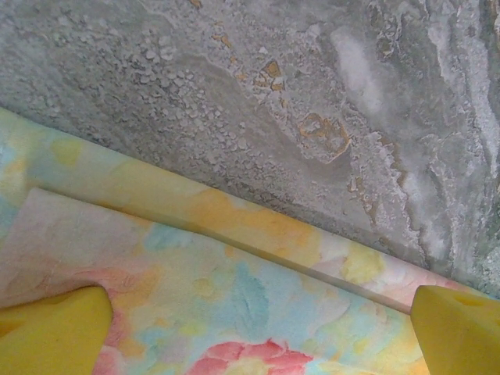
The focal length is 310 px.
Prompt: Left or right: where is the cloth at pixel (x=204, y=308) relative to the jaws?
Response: Left.

